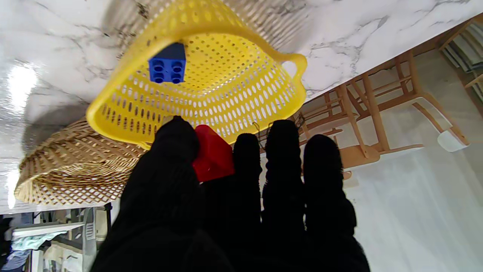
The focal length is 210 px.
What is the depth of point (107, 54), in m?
0.187
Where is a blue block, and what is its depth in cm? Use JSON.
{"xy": [168, 61], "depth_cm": 17.8}
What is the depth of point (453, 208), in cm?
42.8
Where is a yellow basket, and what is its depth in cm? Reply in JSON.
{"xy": [239, 91], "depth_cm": 25.1}
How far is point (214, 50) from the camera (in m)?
0.204
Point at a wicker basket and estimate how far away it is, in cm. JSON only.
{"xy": [77, 157], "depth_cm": 23.1}
